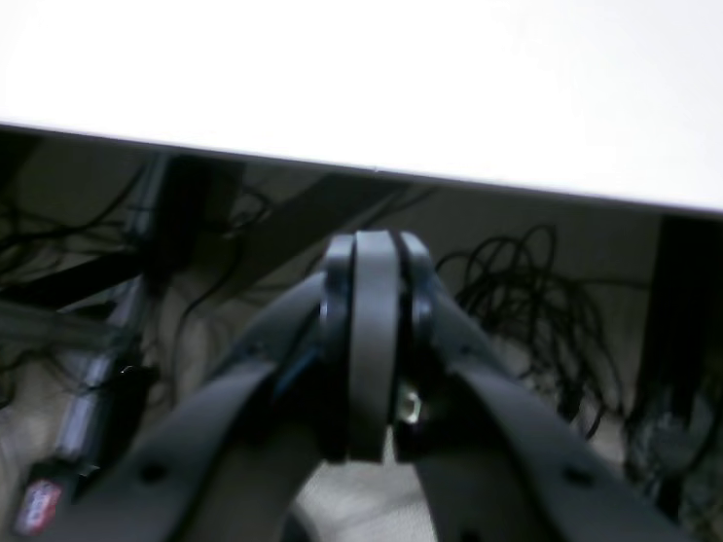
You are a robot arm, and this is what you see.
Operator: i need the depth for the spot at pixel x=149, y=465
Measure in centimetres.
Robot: Around 6.2 centimetres.
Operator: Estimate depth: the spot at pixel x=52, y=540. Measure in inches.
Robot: Roughly 2.1 inches.
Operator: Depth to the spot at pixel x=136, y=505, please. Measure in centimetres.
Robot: I'd say 5.7 centimetres.
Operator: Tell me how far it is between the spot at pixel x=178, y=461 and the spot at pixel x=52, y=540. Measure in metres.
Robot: Roughly 0.015 metres.
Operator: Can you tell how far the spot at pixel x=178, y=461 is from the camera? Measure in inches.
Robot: Depth: 2.5 inches.
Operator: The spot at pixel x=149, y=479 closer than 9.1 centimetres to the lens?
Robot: Yes
